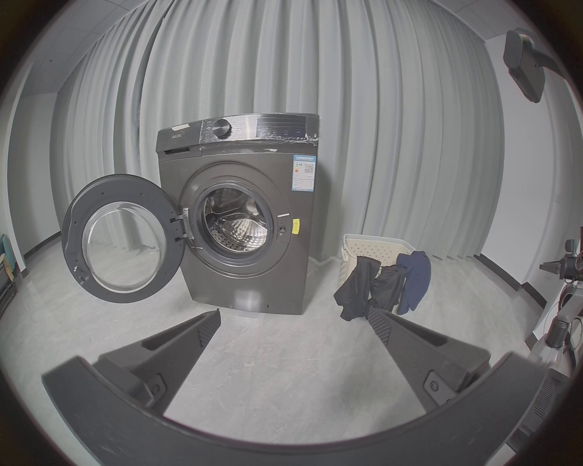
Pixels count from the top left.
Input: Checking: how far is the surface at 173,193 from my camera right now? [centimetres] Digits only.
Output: 51.1
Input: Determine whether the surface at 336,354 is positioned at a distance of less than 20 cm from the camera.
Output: No.
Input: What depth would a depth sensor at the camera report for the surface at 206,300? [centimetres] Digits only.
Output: 72.4
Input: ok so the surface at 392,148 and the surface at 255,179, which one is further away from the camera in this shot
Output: surface at 392,148
